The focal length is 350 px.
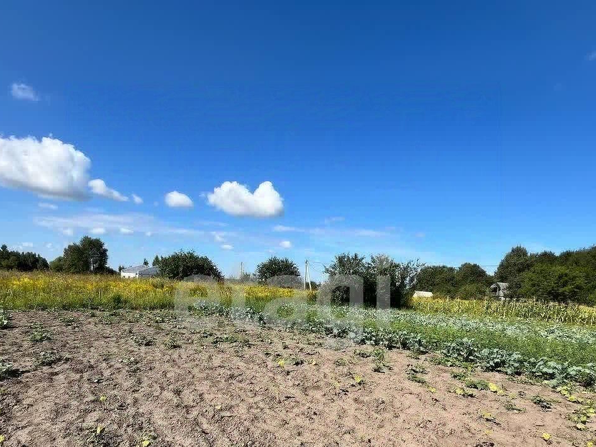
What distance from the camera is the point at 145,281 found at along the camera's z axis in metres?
13.3

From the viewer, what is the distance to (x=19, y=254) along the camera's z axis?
143 feet

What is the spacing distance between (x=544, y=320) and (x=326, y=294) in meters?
8.60

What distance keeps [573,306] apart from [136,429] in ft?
59.2

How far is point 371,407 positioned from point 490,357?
279cm

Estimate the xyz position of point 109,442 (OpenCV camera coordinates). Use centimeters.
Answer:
(-145, 169, 262)

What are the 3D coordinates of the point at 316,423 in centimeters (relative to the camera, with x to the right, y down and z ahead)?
(16, 184, 321)

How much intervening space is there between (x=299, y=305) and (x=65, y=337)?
7292mm

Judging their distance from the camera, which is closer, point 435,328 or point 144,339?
point 144,339

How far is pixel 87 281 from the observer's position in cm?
1185

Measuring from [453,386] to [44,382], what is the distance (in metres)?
4.70

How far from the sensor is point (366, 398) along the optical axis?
12.5ft

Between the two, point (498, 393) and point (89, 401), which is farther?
point (498, 393)

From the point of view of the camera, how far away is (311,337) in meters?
7.23

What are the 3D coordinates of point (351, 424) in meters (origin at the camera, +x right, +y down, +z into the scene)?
(0.48, 1.85, 3.22)

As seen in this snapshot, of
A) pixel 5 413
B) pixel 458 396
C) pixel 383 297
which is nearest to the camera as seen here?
pixel 5 413

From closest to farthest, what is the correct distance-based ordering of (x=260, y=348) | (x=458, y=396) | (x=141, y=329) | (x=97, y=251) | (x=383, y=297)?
(x=458, y=396) → (x=260, y=348) → (x=141, y=329) → (x=383, y=297) → (x=97, y=251)

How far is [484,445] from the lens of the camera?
9.74 ft

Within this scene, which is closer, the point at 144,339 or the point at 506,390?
the point at 506,390

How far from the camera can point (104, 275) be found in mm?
14865

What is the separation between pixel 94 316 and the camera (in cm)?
834

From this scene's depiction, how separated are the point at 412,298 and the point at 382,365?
13.4 metres

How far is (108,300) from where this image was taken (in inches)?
409
